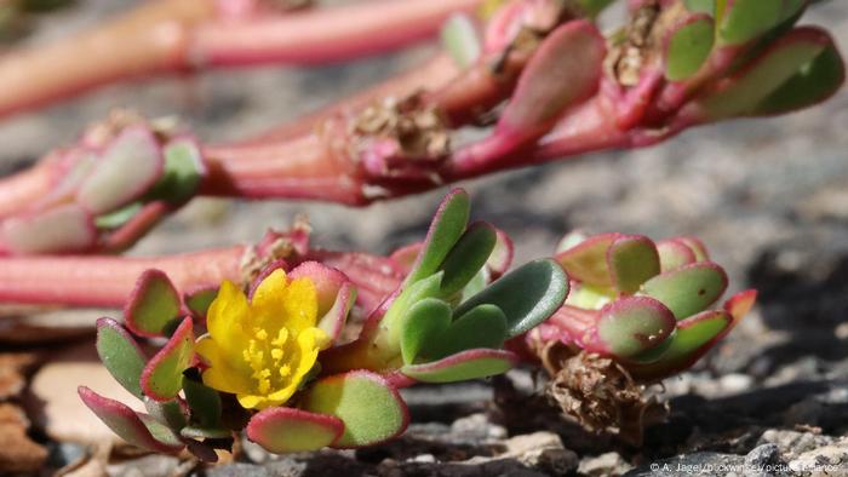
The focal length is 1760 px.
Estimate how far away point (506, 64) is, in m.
0.180
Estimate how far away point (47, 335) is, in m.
0.187
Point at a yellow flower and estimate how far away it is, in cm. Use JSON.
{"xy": [262, 340], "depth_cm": 14.7}
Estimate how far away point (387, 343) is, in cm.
14.6
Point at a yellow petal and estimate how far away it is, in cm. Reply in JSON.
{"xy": [229, 319], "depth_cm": 14.6}
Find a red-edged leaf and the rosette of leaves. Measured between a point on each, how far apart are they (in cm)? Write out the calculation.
Red-edged leaf: at (463, 366), depth ~ 13.9 cm
Rosette of leaves: at (217, 409), depth ~ 14.7 cm
Difference in the image plane ~ 2.1 cm
Depth difference = 14.7 - 13.9 = 0.8 cm
Distance = sqrt(difference in the image plane**2 + depth difference**2) = sqrt(2.1**2 + 0.8**2) = 2.2 cm
